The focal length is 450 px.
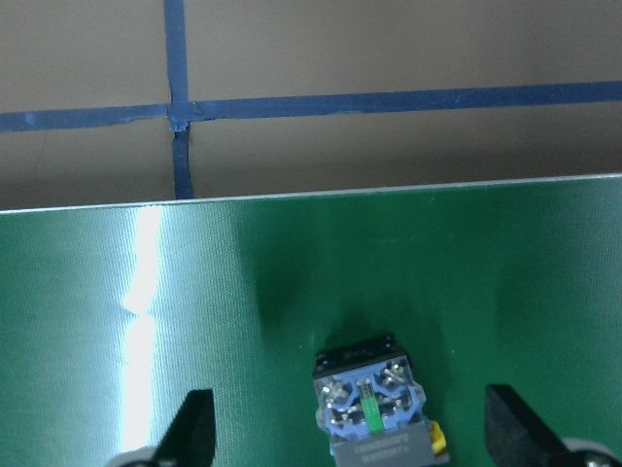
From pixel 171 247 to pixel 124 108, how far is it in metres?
0.10

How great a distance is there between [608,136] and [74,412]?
284 millimetres

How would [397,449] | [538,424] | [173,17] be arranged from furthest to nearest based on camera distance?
1. [173,17]
2. [397,449]
3. [538,424]

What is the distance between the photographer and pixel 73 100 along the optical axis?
0.23 metres

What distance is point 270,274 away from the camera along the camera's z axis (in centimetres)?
17.5

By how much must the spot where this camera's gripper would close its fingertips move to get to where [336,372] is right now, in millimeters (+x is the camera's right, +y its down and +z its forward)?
(-3, -7, 6)

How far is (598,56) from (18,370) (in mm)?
306

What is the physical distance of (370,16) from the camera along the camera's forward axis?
229mm

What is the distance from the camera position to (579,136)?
0.23 m

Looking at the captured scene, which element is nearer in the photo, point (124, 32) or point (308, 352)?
point (308, 352)

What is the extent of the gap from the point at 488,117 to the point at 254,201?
0.14 meters

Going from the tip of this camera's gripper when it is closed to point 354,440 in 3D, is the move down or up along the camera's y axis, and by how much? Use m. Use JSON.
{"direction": "down", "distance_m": 0.020}

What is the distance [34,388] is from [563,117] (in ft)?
0.91

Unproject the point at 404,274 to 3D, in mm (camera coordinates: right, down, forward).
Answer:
(35, 16, 174)

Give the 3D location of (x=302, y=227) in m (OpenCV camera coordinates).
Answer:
(-0.004, -0.002, 0.173)

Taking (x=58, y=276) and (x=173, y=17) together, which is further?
(x=173, y=17)

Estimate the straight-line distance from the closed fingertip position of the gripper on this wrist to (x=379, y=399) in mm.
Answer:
15

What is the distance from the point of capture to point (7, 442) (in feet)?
0.60

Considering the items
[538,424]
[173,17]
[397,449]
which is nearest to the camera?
[538,424]

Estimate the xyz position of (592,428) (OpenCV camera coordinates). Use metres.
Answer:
(0.111, 0.078, 0.179)

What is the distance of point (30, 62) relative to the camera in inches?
9.17

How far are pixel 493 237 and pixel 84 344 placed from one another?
0.542 ft

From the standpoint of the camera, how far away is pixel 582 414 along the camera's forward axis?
0.18 meters

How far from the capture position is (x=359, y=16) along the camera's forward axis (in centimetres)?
22.9

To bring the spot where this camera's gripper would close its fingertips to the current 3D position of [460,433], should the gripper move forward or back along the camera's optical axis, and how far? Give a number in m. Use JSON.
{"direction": "forward", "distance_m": 0.019}

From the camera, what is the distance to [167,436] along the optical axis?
0.12 metres
